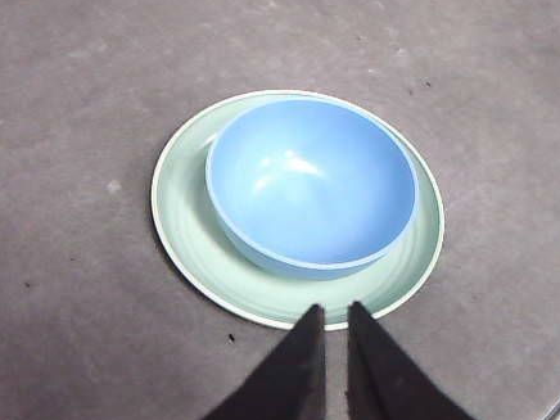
camera range to the surface at 343,126 = 42 centimeters
larger camera distance the surface at 356,361 or the surface at 166,27 = the surface at 166,27
depth of the surface at 360,186 = 42 centimeters
d(the surface at 529,302, the surface at 518,26) = 34 centimeters
